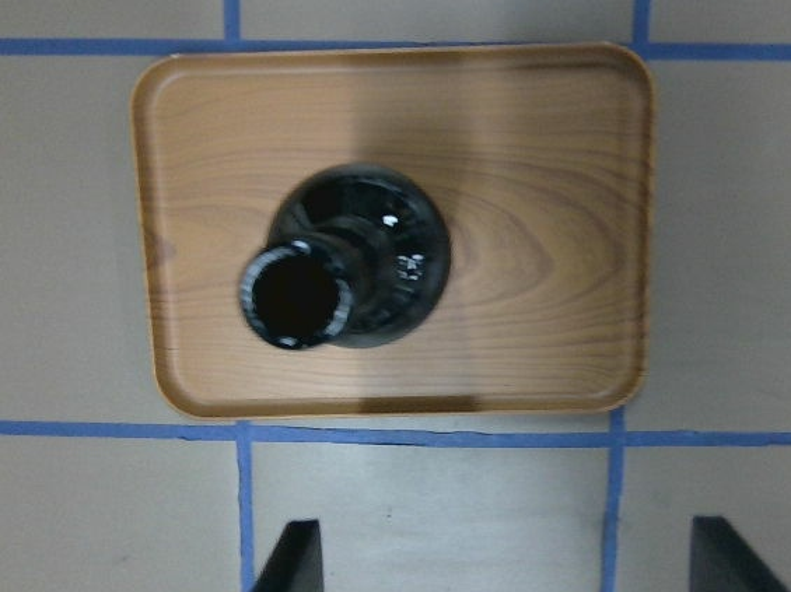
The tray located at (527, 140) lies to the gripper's right.
